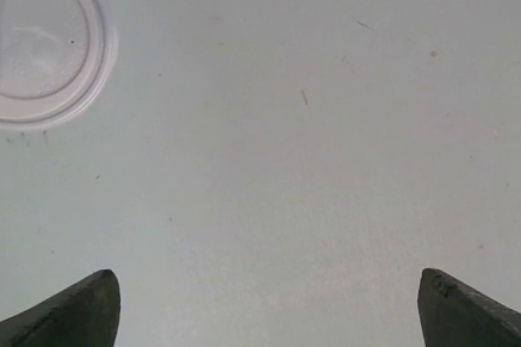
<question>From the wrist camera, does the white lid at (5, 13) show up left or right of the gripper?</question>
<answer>I'd say left.</answer>
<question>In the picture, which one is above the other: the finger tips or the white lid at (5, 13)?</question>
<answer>The white lid at (5, 13) appears above the finger tips in the picture.</answer>
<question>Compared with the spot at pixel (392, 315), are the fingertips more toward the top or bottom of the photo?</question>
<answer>The fingertips are closer to the top edge than the spot at pixel (392, 315).</answer>
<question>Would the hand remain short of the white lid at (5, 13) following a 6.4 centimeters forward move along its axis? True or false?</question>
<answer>true</answer>
